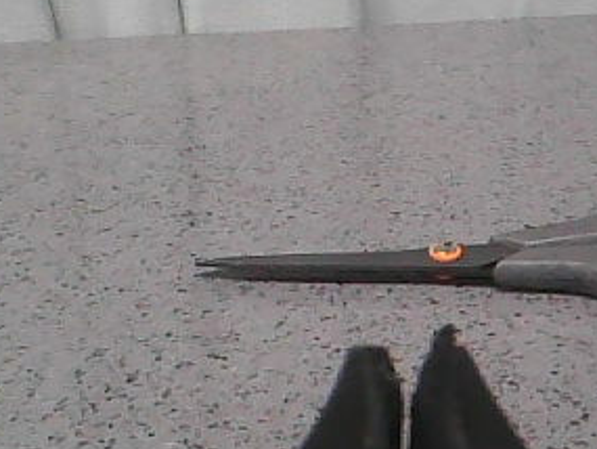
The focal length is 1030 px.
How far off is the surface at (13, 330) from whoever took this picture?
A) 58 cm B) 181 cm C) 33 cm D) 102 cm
C

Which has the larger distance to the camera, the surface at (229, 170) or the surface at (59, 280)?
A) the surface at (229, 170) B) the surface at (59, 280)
A

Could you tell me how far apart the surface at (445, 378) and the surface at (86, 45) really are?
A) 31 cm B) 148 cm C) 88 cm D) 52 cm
D

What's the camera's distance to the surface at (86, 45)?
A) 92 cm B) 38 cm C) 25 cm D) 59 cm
D

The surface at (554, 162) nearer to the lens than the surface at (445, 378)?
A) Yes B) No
B

